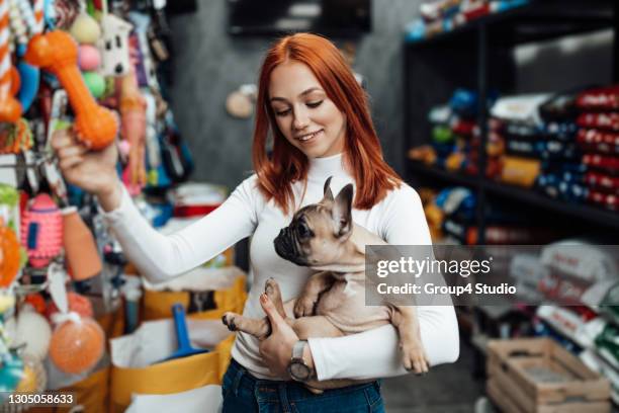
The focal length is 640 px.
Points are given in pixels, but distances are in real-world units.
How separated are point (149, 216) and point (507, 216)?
1.95 m

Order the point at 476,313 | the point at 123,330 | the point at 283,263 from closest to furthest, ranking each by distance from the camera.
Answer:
the point at 283,263
the point at 123,330
the point at 476,313

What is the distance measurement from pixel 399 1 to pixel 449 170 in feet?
5.20

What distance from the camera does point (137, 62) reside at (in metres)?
2.52

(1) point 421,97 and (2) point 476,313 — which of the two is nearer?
(2) point 476,313

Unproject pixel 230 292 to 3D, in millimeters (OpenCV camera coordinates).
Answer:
(-233, 251, 1886)

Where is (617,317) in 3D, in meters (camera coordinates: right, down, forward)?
(1.10, 0.40, 2.30)

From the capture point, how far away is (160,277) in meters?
1.02

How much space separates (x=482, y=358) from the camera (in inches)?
138

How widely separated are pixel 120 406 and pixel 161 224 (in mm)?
1366

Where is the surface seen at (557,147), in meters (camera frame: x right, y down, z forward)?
(1.08, -0.26, 2.80)

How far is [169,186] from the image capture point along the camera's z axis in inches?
145

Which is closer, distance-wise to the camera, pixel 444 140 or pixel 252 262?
pixel 252 262

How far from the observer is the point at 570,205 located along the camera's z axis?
263cm

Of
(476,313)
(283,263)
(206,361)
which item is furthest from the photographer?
(476,313)

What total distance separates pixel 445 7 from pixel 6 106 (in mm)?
3260

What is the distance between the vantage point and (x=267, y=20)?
15.1 feet

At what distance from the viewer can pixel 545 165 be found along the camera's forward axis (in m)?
2.89

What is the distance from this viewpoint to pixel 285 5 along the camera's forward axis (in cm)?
461

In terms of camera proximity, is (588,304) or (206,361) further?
(588,304)

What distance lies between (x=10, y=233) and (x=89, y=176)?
1.63ft

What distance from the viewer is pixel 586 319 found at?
8.49 ft

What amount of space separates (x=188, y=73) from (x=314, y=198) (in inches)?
154
